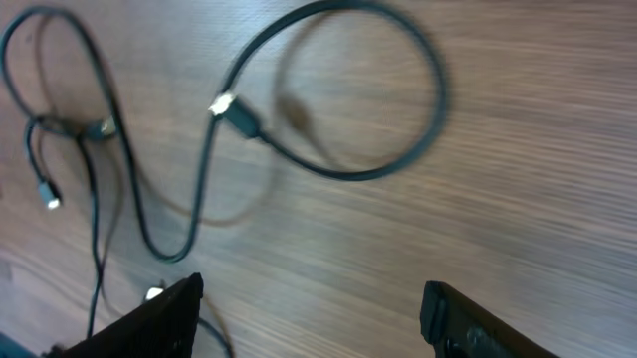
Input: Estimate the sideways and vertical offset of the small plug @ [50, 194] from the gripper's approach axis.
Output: 27.8 cm left, 8.2 cm down
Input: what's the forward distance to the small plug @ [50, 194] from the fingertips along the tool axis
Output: roughly 22.2 cm
